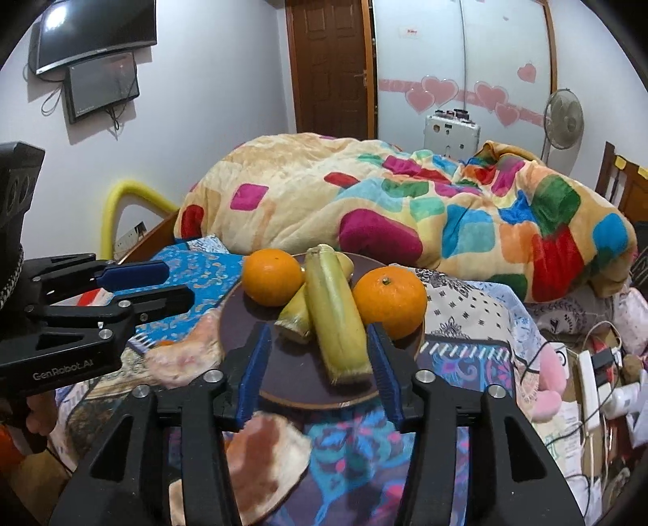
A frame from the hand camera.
What distance is there between the point at [106, 334] and the peach plush cloth at pixel [267, 461]?
It's about 4.6 inches.
How far is it from the oranges at pixel [272, 276] over to the dark round plate at pixel [291, 380]?
3.9 inches or so.
Tell me how far into the scene the peach plush cloth at pixel [267, 461] sits, measured from the camera.
I'd estimate 4.7 inches.
